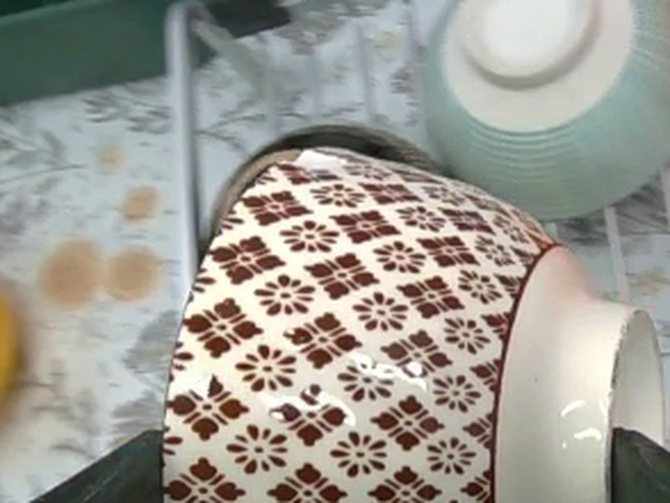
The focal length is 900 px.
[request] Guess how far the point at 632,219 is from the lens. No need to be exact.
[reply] roughly 381 mm
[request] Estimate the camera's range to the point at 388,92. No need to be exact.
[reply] roughly 448 mm
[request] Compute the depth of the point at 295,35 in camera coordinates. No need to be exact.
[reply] roughly 481 mm
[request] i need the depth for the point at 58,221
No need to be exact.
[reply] roughly 510 mm
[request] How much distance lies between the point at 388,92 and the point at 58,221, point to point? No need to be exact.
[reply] roughly 200 mm
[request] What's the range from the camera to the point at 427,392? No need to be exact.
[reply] roughly 133 mm
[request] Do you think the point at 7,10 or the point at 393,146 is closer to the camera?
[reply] the point at 393,146
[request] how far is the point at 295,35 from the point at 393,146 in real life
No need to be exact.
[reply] roughly 155 mm
